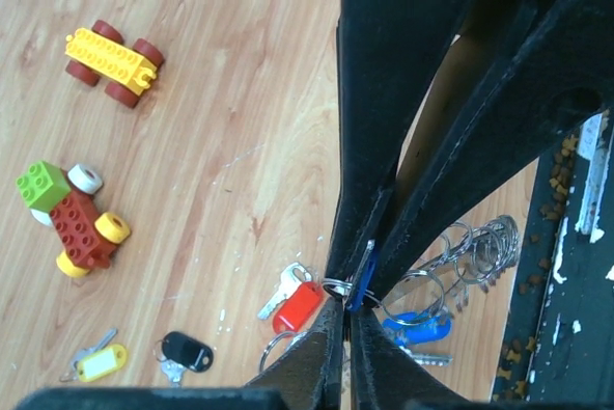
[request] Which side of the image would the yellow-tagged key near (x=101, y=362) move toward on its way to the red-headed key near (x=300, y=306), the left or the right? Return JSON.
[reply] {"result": "right"}
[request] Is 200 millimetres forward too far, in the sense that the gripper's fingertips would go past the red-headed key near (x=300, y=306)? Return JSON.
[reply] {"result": true}
